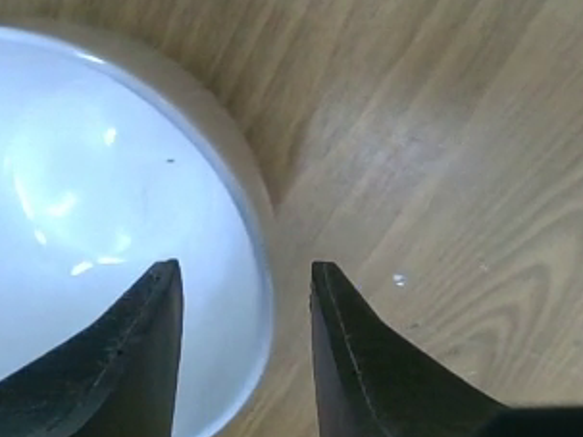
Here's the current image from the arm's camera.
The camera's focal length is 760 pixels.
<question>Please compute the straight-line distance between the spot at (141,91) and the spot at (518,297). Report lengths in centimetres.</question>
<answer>13.4 centimetres</answer>
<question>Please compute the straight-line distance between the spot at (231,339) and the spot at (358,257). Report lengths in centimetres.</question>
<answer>5.7 centimetres</answer>
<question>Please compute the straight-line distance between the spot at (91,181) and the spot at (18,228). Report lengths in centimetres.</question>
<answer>2.6 centimetres</answer>
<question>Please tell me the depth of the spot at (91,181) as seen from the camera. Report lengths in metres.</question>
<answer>0.219 metres</answer>
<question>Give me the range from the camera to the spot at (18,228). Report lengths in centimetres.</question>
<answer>22.1 centimetres</answer>
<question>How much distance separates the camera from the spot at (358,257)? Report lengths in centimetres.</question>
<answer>22.6 centimetres</answer>
